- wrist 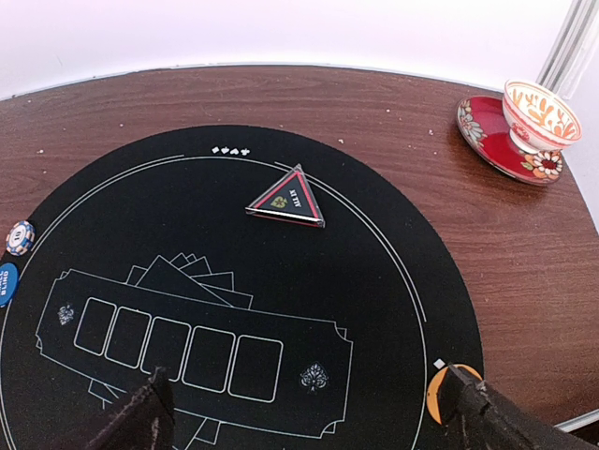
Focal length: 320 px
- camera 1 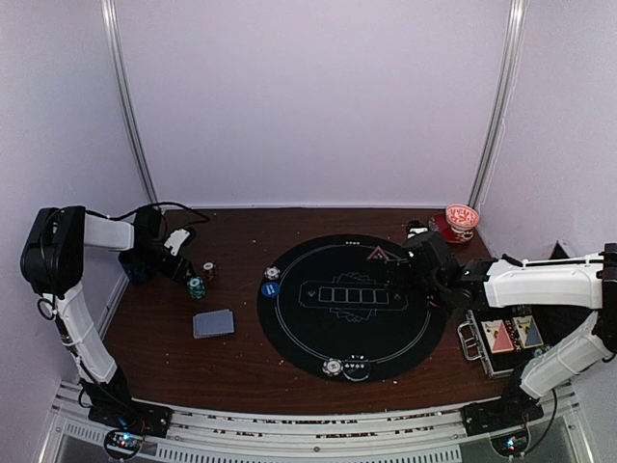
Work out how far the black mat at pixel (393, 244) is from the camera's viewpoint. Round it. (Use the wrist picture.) 10 inches
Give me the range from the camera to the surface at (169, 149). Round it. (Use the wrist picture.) 13 inches
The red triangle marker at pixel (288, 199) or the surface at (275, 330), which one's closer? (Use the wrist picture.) the surface at (275, 330)
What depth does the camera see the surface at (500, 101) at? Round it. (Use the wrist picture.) 14 inches
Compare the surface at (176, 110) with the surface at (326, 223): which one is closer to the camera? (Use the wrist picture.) the surface at (326, 223)
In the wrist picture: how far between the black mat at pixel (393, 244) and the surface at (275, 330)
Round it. 5 inches
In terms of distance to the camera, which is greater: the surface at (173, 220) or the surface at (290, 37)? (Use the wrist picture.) the surface at (290, 37)
